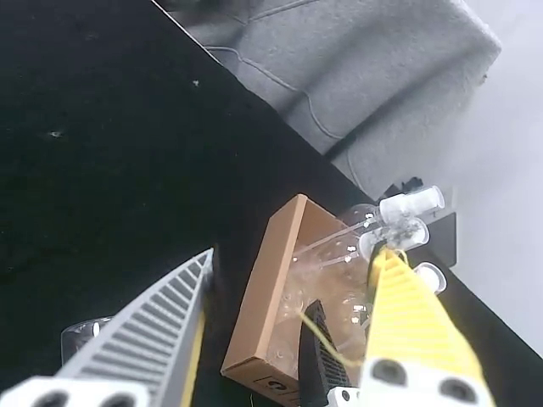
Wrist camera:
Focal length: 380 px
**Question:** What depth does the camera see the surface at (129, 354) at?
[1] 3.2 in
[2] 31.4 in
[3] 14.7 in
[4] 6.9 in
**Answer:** 1

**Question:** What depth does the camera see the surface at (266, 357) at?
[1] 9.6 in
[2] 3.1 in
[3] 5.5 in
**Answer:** 1

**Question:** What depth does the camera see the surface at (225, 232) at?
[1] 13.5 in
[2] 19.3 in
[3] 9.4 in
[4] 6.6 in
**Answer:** 1

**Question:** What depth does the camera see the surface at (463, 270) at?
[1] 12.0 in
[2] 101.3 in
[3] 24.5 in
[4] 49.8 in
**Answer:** 4

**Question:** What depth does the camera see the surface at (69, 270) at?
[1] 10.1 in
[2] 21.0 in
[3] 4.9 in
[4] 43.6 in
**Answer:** 1

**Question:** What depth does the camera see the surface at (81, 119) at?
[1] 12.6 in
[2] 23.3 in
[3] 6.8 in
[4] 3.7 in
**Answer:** 1

